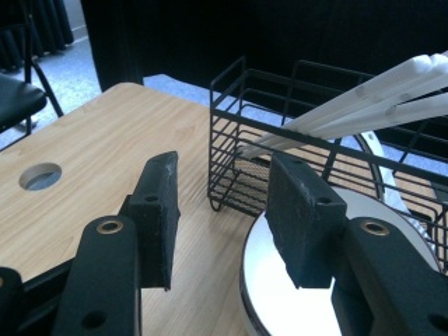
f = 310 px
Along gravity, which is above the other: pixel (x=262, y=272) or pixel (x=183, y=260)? pixel (x=262, y=272)
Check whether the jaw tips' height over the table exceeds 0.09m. Yes
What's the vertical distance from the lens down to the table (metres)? 0.257
